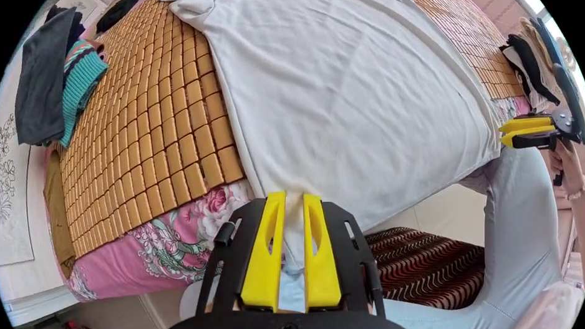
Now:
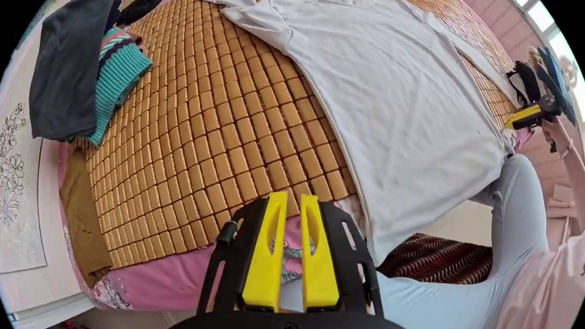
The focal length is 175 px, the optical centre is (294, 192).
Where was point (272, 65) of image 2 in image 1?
[189, 47]
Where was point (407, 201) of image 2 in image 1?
[341, 182]
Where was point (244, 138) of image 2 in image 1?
[152, 124]
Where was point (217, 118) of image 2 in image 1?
[136, 109]
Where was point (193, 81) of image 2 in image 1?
[129, 78]
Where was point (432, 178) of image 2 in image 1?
[384, 148]
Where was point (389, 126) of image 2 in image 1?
[311, 84]
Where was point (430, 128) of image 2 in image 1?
[379, 83]
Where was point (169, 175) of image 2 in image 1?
[104, 167]
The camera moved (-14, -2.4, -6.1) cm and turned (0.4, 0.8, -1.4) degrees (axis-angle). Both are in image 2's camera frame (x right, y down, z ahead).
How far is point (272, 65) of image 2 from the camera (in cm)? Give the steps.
Match in image 1: (189, 47)
Lens distortion: too large to triangulate
Depth by eye ≈ 26.8 cm
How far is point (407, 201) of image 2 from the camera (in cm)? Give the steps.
Match in image 1: (341, 182)
Lens distortion: too large to triangulate
Depth by eye ≈ 26.3 cm
